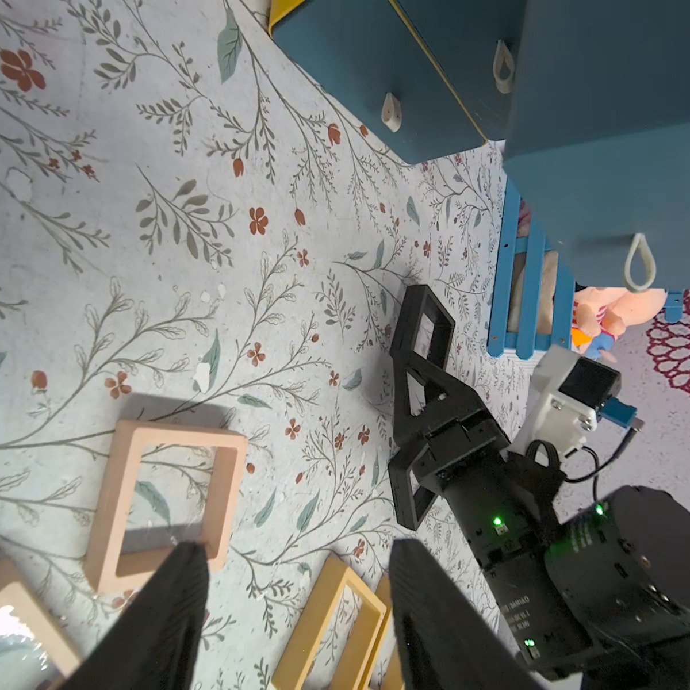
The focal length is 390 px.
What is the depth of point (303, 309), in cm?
26.7
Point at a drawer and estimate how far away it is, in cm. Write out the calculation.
Position in the image: (348, 41)
Edge pixels: (352, 113), (416, 42)
Size in the image = √((416 - 352)² + (113 - 42)²) = 96 px
Real size ≈ 6.2 cm
Distance from the camera = focal length × real size / size in the image = 390 × 6.2 / 96 = 25.2 cm
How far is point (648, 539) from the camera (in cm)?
18.9
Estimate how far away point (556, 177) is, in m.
0.14
